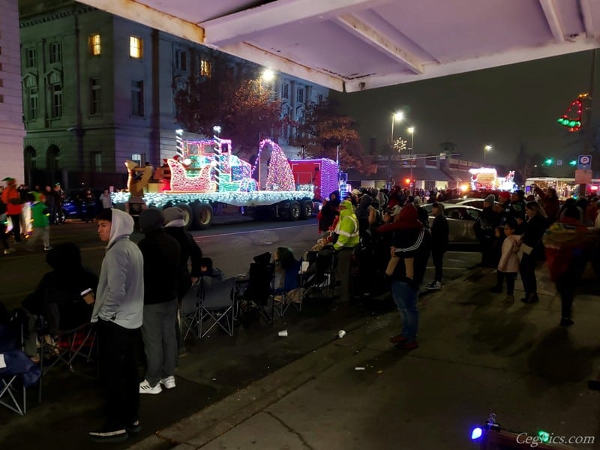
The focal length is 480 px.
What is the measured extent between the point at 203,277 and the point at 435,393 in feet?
9.74

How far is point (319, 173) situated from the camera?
26391mm

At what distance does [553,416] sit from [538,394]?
1.49 ft

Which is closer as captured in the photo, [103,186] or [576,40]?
[576,40]

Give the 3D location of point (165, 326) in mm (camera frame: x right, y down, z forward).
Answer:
(-1205, 910, 4270)

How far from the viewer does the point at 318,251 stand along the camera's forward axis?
765 centimetres

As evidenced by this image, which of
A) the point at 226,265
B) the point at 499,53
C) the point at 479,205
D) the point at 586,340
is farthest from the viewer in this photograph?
the point at 479,205

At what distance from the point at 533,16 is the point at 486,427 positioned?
97.6 inches

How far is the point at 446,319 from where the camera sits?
22.5ft

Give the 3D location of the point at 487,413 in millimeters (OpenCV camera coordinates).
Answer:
(1583, 1589, 4020)

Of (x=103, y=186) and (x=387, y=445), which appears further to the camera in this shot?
(x=103, y=186)

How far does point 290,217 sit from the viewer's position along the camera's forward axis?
23.8 m

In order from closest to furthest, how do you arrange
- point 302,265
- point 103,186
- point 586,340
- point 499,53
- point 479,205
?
point 499,53
point 586,340
point 302,265
point 479,205
point 103,186

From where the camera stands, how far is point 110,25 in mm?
32750

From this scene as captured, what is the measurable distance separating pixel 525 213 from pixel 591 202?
6.24 m

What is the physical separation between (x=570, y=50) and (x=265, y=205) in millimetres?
19895

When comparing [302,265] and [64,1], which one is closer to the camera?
[302,265]

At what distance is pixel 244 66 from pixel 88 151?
43.1 feet

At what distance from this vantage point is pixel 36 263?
10.9 meters

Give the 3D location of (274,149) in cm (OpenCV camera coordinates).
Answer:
(-122, -366, 2317)

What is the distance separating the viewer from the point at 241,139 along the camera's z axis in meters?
31.7

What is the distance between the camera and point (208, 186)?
745 inches

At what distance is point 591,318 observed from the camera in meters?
6.80
